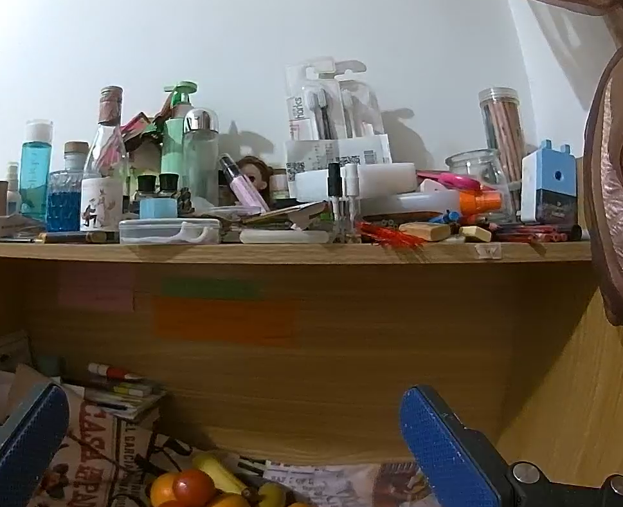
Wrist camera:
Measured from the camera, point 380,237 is 31.0 cm away.
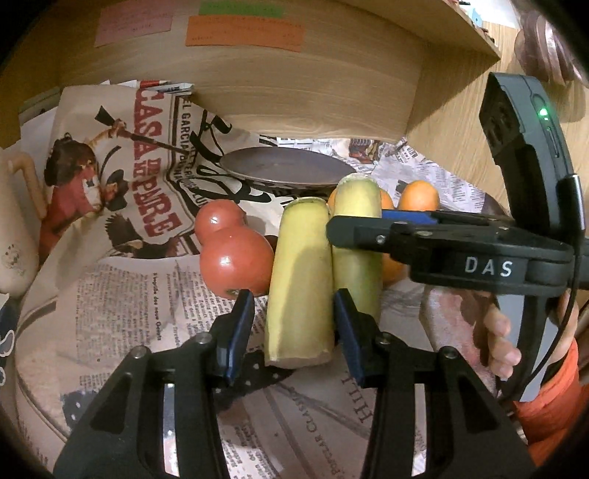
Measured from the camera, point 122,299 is 11.6 cm away.
